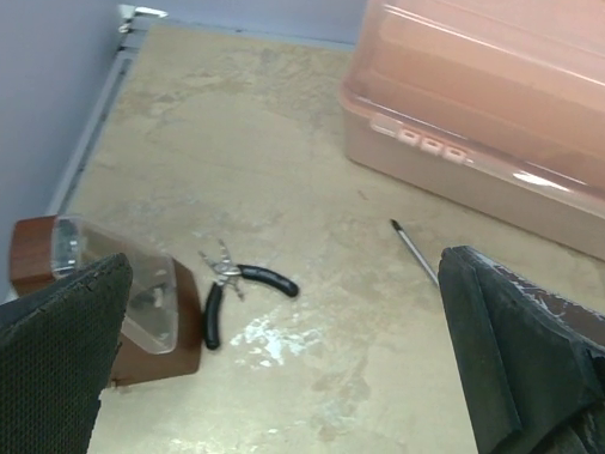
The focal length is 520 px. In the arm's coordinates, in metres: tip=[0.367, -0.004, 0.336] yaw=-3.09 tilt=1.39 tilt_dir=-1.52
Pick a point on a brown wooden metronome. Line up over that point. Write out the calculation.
Brown wooden metronome: pixel (60, 243)
Where the gripper would land: (290, 409)
Gap right in the image ~ -0.127 m
Gap up in the image ~ 0.057 m
Image right, in the arm's axes = (cos(yaw), sin(yaw)) = (cos(-3.09), sin(-3.09)) = (-0.999, -0.052)
Image up, in the arm's axes = (-sin(yaw), cos(yaw)) = (0.052, -0.999)
Move = gap right * image right + gap up * image up = -0.127 * (-0.999, -0.052) + 0.057 * (0.052, -0.999) = (0.130, -0.050) m
Goal = tip + move = (0.367, -0.004) + (0.130, -0.050) = (0.497, -0.054) m
Distance to move = sqrt(0.130**2 + (-0.050)**2) = 0.139 m
Lined up already (within 0.02 m)? 0.139 >= 0.02, so no
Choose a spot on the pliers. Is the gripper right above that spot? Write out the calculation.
Pliers: pixel (228, 271)
Where the gripper would land: (290, 409)
Gap right in the image ~ -0.060 m
Gap up in the image ~ 0.114 m
Image right, in the arm's axes = (cos(yaw), sin(yaw)) = (cos(-3.09), sin(-3.09)) = (-0.999, -0.052)
Image up, in the arm's axes = (-sin(yaw), cos(yaw)) = (0.052, -0.999)
Move = gap right * image right + gap up * image up = -0.060 * (-0.999, -0.052) + 0.114 * (0.052, -0.999) = (0.066, -0.111) m
Goal = tip + move = (0.367, -0.004) + (0.066, -0.111) = (0.433, -0.115) m
Distance to move = sqrt(0.066**2 + (-0.111)**2) = 0.129 m
Lined up (within 0.02 m)? 0.129 >= 0.02, so no
